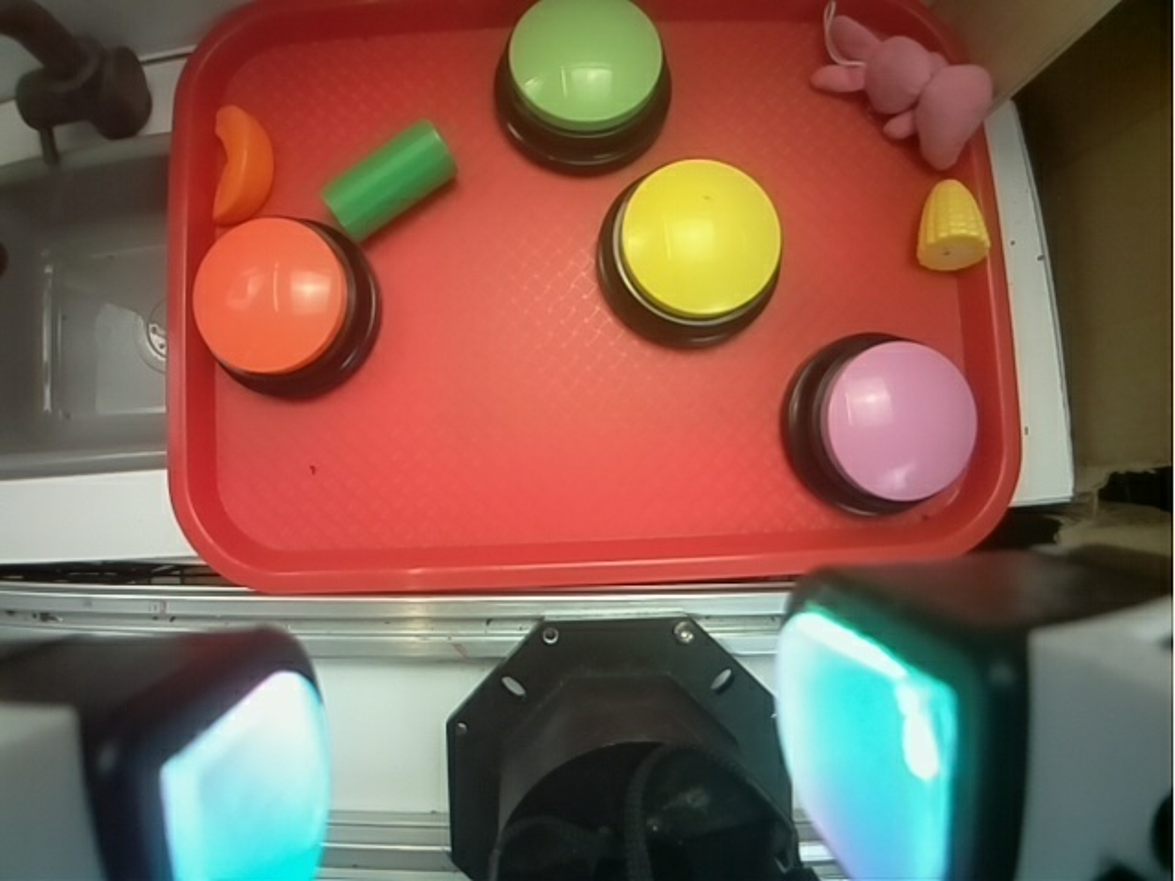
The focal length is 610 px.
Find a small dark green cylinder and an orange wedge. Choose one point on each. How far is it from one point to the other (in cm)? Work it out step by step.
Small dark green cylinder: at (390, 178), depth ≈ 31.0 cm
Orange wedge: at (241, 164), depth ≈ 31.8 cm
Offset across the image ≈ 8.7 cm
Depth offset = 31.8 - 31.0 = 0.8 cm
Total distance = √(offset across the image² + depth offset²) = √(8.7² + 0.8²) = 8.7 cm
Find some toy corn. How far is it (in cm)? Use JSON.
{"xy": [953, 224], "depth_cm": 30.9}
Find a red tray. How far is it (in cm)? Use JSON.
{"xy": [535, 498], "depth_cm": 32.6}
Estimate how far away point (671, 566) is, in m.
0.309
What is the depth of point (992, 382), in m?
0.318
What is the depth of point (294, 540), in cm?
32.3
